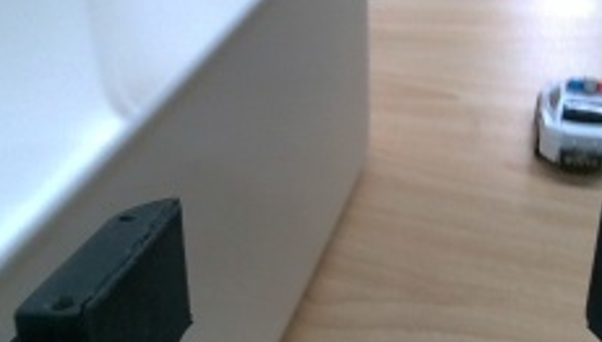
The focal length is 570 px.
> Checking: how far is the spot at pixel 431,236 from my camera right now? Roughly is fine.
Approximately 27 centimeters.
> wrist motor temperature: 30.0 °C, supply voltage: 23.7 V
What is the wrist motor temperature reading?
30.0 °C
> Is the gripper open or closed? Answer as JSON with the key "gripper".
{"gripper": "open"}
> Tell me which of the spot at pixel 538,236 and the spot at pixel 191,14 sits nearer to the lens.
I'd say the spot at pixel 538,236.
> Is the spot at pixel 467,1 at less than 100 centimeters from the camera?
Yes
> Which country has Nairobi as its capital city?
Kenya
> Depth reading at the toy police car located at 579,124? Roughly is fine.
It's roughly 27 centimeters from the lens.
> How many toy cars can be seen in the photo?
One toy car
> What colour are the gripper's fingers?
The gripper's fingers are black.
